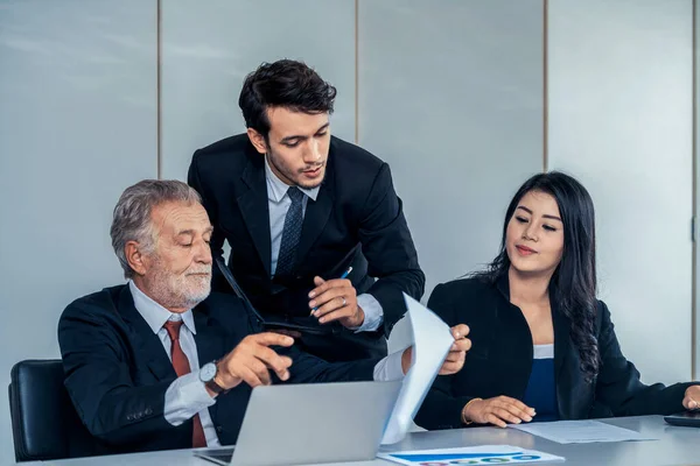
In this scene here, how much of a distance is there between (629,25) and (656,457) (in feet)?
12.0

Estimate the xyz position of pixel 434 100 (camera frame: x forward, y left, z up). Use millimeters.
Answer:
(5027, -405, 635)

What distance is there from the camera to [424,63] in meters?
5.00

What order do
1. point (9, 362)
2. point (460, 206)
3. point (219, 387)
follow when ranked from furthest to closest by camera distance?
point (460, 206)
point (9, 362)
point (219, 387)

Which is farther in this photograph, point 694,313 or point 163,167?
point 694,313

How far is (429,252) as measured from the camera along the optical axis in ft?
16.4

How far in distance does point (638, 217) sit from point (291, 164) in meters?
2.87

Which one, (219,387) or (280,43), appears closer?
(219,387)

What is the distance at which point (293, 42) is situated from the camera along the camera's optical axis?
472cm

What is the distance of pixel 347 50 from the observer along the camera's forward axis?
4.84 metres

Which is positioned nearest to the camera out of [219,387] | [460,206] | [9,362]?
[219,387]

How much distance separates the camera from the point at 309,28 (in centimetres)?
476

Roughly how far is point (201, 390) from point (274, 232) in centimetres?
114

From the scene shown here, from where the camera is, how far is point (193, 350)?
2.71 metres

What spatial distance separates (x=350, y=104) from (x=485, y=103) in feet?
2.34

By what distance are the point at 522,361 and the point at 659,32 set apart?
2.88m

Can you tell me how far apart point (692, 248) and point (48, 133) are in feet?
10.7

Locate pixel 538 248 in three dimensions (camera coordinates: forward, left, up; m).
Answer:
(3.25, -0.58, -0.05)

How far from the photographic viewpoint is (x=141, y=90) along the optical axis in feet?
14.7

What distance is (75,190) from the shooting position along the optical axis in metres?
4.41

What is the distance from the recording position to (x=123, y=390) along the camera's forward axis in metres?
2.37

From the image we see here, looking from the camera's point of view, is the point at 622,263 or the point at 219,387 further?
the point at 622,263

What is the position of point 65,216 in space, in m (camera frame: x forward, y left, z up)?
(4.40, 1.19, 0.07)
